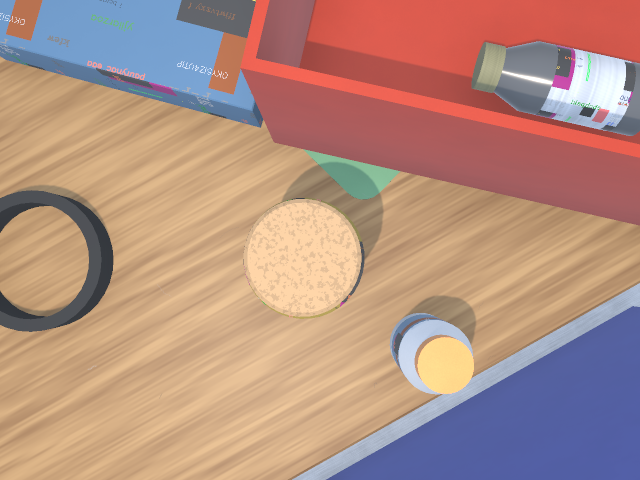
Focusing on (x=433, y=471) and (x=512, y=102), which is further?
(x=433, y=471)

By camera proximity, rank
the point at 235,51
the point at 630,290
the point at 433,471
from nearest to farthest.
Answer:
the point at 235,51 < the point at 433,471 < the point at 630,290

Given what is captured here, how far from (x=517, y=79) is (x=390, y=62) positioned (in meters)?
0.09

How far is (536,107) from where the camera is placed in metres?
0.41

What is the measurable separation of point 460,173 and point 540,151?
0.10 metres

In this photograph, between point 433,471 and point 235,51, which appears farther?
point 433,471

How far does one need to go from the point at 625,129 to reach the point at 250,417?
1.013ft

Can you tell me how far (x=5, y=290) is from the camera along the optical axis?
44.9 cm

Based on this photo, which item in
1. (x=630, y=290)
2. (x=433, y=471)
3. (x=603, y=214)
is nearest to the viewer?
(x=603, y=214)

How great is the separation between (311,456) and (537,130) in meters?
0.27

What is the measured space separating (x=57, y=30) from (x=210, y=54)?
9.6cm

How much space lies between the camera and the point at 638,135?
0.44 metres

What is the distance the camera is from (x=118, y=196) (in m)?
0.45

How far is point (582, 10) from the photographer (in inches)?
17.60

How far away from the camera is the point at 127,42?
40.2 centimetres

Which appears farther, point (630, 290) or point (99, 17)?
point (630, 290)

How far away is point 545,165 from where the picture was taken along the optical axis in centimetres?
33.0

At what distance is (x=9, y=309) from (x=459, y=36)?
14.00 inches

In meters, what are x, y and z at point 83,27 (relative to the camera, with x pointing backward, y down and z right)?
(-0.403, -0.131, -0.146)

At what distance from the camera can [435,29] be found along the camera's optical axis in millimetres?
448

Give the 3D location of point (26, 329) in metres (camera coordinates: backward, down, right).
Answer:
(-0.424, 0.058, -0.190)

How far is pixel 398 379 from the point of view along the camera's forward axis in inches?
17.44

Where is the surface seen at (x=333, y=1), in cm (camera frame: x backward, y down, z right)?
(-45.0, -16.4, 0.9)
